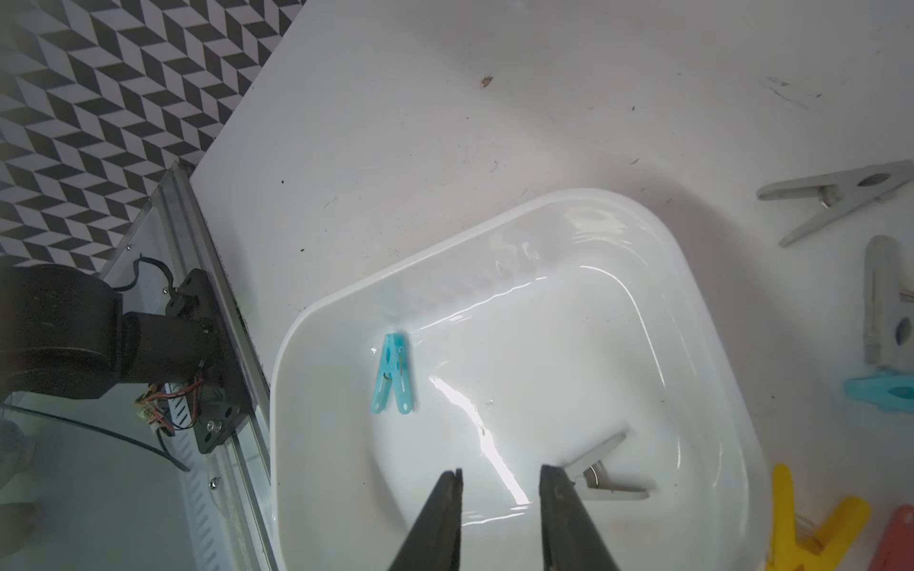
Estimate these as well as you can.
> Vertically, in the gripper's view, how far is the grey plastic A-shaped clothespin at 845,191 from the jaws' center line? I need it in millimetres. Leave out the unit. Count down as positive.
-61
> Could you work out how far sideways the hand needs to shift to line up with the teal-blue plastic clothespin at 395,363? I need it in millimetres. Leave out the unit. Use signs: + is right.
-62
> left/right distance from the fingertips to the grey plastic A-shaped clothespin at 845,191
I need it in millimetres. Leave out the unit. Use signs: + is right.
+179
> How far in front of the end effector tip, along its axis, is the grey plastic A-shaped clothespin at 845,191? I need it in millimetres. Leave out the unit.
102
